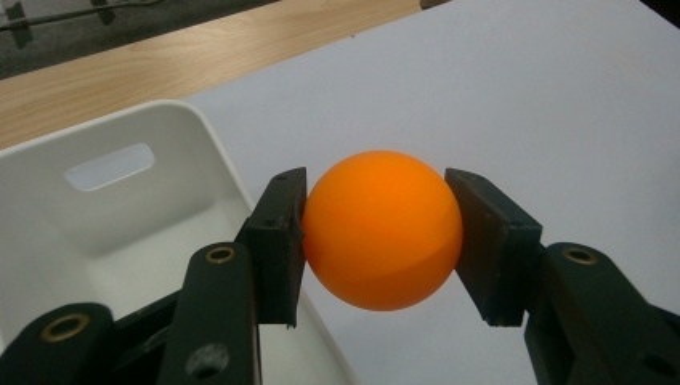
real distance the white bin at (121, 233) to the white sheet at (520, 103) = 35.8 centimetres.
less depth (the spot at (50, 244) vs the spot at (169, 207)) = The spot at (50, 244).
the white sheet at (520, 103) vs the white bin at (121, 233) nearer = The white bin.
est. distance the spot at (414, 122) to the spot at (655, 125) = 25.6 centimetres.
Euclidean distance the spot at (310, 63) to the spot at (276, 170) = 12.2 centimetres.
the spot at (414, 122) camera distance = 31.3 centimetres.
the spot at (169, 207)–the spot at (608, 87) distance = 44.1 centimetres.
the spot at (608, 87) depth from viewpoint = 36.9 centimetres.
